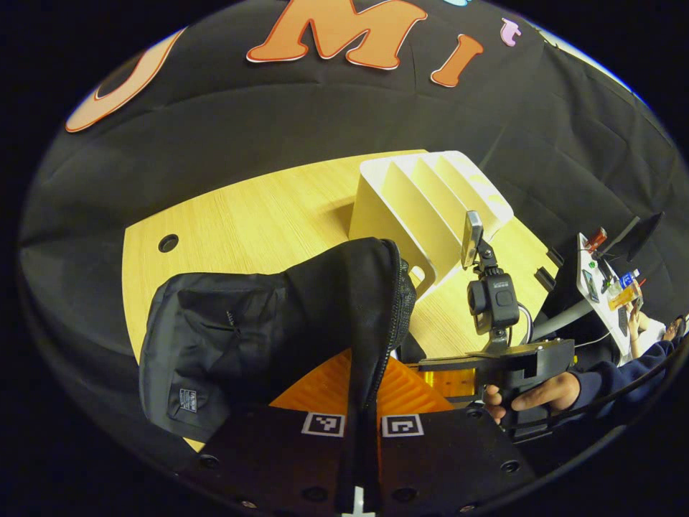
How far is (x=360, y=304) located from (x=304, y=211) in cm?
43.1

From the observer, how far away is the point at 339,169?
0.658 metres

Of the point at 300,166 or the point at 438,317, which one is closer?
the point at 438,317

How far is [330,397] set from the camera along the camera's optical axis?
85mm

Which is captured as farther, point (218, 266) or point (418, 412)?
point (218, 266)

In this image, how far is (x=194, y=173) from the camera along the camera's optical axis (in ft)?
1.502

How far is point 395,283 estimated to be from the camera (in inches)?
5.23

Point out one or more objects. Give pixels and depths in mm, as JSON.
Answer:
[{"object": "wooden table", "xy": [247, 222], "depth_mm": 485}]

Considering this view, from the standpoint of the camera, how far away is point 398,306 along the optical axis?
12.6 centimetres

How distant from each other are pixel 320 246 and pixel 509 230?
62.0cm

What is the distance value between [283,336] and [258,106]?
1.757 ft

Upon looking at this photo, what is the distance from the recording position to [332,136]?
1.921ft

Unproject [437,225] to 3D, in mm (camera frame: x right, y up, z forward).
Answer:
(154, 64, 358)

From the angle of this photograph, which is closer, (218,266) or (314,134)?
(218,266)

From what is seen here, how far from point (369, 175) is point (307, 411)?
15.79 inches

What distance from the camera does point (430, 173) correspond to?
409 mm

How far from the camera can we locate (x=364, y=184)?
350 mm

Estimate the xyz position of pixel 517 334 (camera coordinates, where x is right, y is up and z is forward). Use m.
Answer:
(0.393, -0.199, 0.387)
